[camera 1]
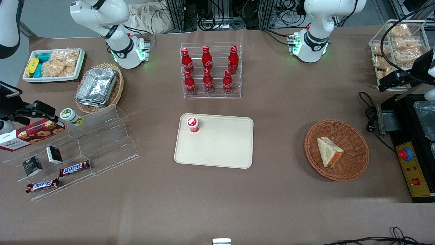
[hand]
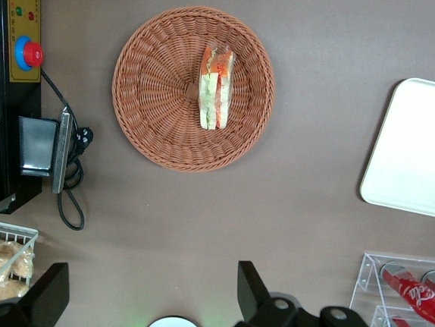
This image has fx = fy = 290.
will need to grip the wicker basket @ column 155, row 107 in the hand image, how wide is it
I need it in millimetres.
288

